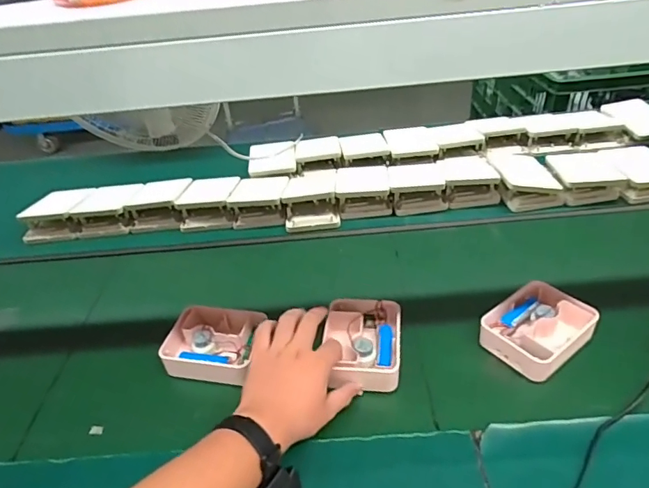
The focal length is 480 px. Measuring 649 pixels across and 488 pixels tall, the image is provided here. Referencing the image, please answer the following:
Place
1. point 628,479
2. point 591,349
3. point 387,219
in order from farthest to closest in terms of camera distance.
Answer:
point 387,219, point 591,349, point 628,479

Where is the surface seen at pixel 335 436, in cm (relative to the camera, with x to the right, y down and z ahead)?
(1.2, 21.4, 53.0)

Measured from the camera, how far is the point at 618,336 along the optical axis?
0.63 metres

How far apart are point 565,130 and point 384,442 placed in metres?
0.82

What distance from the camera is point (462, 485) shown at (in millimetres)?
490

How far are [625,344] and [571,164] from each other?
0.42 meters

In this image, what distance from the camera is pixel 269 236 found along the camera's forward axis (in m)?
0.87

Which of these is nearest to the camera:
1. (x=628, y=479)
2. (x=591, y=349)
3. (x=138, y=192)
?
(x=628, y=479)

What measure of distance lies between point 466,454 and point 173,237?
646 millimetres

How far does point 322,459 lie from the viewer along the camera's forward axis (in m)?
0.51

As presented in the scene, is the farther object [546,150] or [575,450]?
[546,150]

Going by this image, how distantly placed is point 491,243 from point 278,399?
491mm

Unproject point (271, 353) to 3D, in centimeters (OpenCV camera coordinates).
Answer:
(-6.1, 12.6, 55.0)

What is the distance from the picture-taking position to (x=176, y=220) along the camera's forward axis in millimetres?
917

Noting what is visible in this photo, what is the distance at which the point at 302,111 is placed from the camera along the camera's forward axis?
2878 mm

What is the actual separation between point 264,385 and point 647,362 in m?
0.46

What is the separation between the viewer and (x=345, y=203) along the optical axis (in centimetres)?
89.9

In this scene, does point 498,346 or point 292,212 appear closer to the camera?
point 498,346

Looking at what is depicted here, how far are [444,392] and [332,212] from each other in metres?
0.41

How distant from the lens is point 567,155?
0.95 metres

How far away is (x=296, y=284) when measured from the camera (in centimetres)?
90.0

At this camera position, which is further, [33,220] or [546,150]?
[546,150]

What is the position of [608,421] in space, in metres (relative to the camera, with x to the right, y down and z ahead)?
(0.311, 0.194, 0.522)
